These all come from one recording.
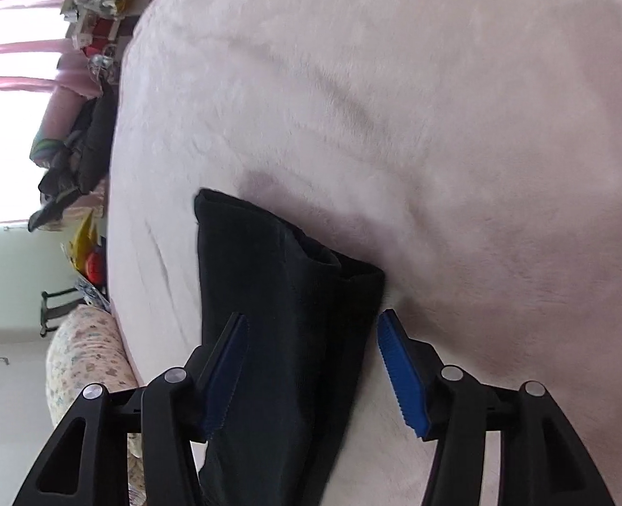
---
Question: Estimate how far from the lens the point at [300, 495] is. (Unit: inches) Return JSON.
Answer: {"value_in": 6.5}

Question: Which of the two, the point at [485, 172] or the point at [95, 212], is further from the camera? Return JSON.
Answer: {"value": "point at [95, 212]"}

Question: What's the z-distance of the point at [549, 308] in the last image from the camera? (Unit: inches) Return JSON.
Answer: {"value_in": 3.1}

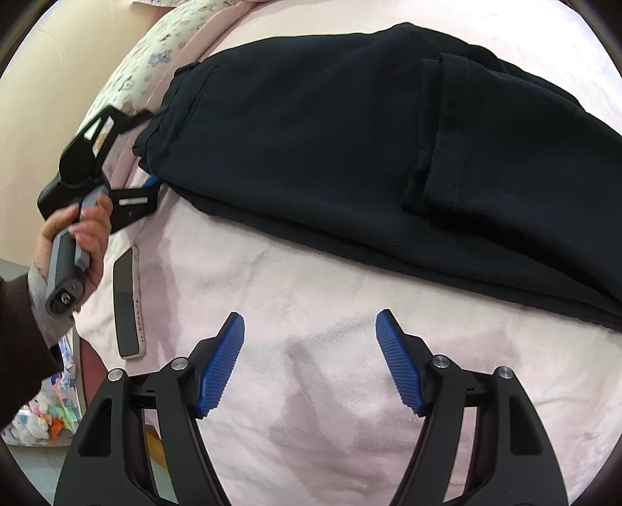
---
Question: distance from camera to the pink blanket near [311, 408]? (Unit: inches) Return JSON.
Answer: {"value_in": 5.3}

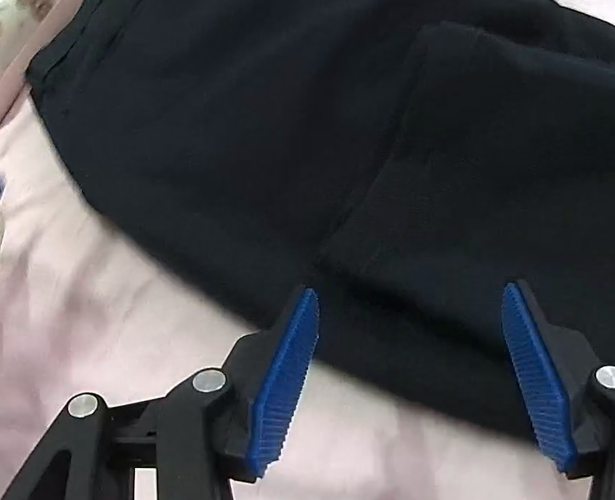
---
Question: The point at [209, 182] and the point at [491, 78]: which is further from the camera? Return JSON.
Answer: {"value": "point at [209, 182]"}

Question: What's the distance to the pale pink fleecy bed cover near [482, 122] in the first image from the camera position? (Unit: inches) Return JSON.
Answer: {"value_in": 3.5}

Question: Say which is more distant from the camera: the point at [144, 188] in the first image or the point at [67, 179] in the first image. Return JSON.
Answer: {"value": "point at [67, 179] in the first image"}

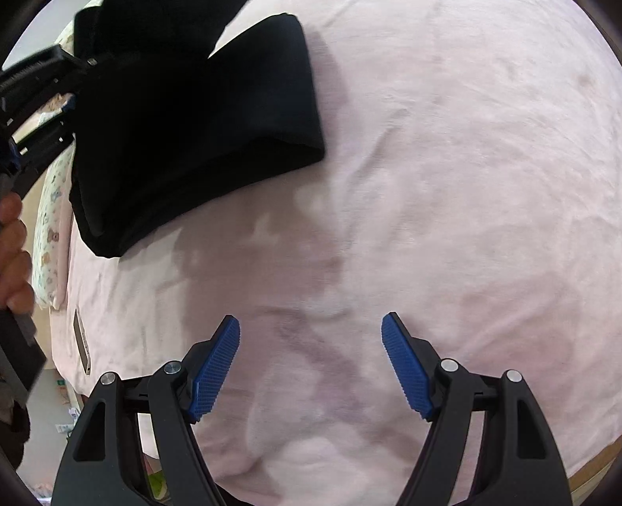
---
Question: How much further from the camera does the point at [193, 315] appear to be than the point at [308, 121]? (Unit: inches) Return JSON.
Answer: {"value_in": 1.0}

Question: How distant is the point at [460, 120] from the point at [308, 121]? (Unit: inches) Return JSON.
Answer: {"value_in": 3.6}

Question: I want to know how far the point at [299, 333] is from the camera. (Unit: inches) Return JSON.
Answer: {"value_in": 5.0}

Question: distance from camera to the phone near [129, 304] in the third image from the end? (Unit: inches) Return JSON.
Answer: {"value_in": 8.7}

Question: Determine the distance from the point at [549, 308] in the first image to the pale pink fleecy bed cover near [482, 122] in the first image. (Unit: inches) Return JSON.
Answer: {"value_in": 2.8}

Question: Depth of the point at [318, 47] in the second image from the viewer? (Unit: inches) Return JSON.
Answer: {"value_in": 6.9}

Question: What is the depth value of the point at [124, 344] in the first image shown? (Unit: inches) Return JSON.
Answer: {"value_in": 32.1}

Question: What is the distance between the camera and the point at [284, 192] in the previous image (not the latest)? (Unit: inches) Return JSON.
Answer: {"value_in": 8.8}

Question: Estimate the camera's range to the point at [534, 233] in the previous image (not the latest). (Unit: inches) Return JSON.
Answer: {"value_in": 6.7}

